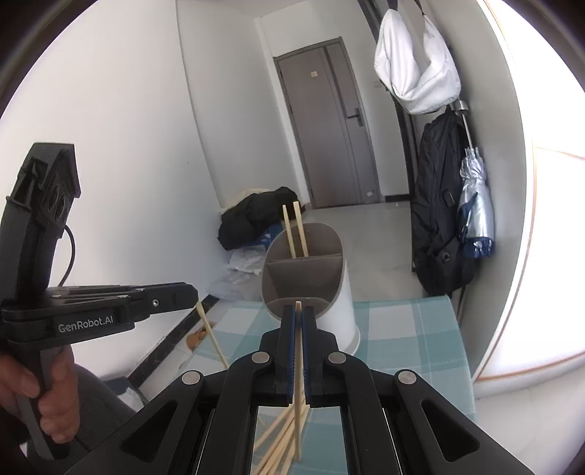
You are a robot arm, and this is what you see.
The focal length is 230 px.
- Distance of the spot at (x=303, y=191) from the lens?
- approximately 2.688 m
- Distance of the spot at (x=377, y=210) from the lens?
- approximately 2.217 m
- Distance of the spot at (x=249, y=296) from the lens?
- approximately 1.139 m
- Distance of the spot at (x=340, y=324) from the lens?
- approximately 0.261 m
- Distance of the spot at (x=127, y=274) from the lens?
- approximately 0.817 m
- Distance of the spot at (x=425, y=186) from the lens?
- approximately 0.422 m
